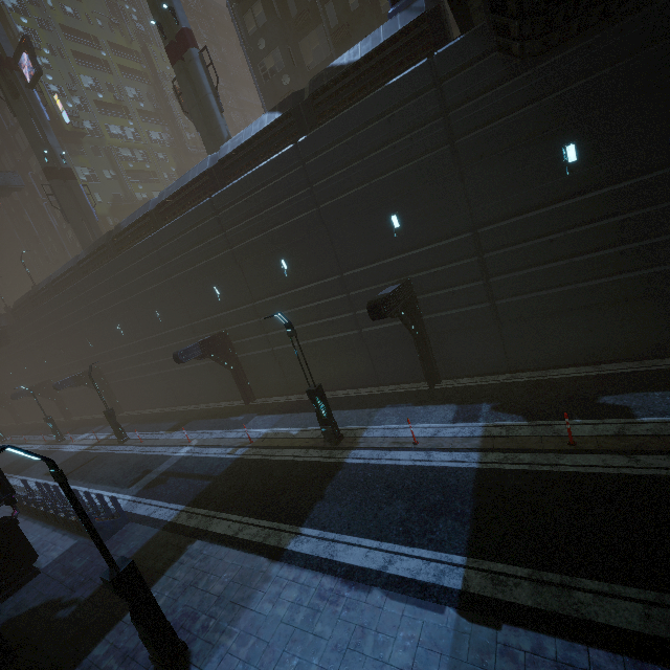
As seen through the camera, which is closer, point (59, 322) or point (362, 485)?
point (362, 485)

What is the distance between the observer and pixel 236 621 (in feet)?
24.5

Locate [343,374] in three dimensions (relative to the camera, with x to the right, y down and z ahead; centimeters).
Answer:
(48, 211, 1797)

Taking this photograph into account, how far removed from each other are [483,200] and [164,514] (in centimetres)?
1653

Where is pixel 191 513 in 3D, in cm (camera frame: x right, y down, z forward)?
(-518, 642, 1205)

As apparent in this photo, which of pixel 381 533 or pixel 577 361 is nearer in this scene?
pixel 381 533

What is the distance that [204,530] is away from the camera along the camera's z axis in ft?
35.7

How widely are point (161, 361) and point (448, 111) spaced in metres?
24.1

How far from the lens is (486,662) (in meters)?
5.34

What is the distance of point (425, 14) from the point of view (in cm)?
1123

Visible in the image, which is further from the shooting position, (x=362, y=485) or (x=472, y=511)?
(x=362, y=485)

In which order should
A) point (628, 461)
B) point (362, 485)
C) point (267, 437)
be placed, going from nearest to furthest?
point (628, 461)
point (362, 485)
point (267, 437)

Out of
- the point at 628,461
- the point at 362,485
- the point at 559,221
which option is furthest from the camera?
the point at 559,221

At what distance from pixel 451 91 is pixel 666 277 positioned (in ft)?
29.8

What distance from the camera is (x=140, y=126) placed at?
49125 millimetres

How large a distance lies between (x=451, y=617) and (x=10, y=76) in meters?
45.0

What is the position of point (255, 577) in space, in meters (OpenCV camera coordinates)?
(-1.99, 6.09, 8.42)

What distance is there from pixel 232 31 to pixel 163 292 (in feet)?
259

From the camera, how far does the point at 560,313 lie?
1227 centimetres

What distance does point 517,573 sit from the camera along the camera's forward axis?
21.1 feet

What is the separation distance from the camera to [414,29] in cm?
1160

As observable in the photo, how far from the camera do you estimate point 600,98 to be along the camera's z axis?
9719 mm

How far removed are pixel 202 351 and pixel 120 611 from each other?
40.2 feet
